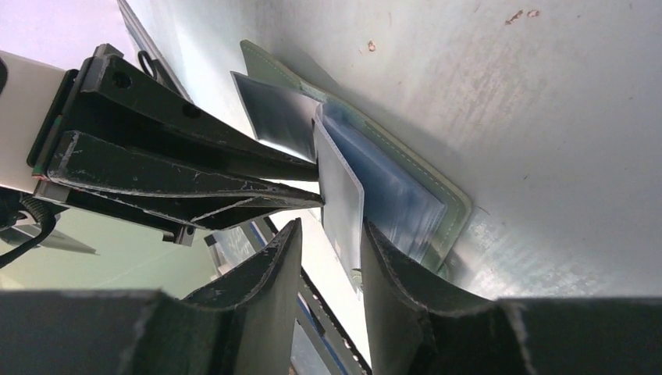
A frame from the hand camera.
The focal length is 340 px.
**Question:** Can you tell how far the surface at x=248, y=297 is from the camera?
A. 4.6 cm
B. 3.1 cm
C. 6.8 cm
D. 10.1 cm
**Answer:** C. 6.8 cm

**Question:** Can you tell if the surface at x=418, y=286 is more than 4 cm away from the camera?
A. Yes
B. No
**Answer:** A. Yes

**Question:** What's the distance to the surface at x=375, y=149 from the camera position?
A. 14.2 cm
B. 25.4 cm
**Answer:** A. 14.2 cm

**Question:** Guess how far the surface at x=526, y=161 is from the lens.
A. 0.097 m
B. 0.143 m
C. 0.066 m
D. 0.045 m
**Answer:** A. 0.097 m

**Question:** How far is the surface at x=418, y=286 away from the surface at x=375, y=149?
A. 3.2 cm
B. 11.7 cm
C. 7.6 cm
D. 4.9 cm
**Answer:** C. 7.6 cm

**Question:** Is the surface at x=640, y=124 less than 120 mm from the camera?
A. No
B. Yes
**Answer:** B. Yes

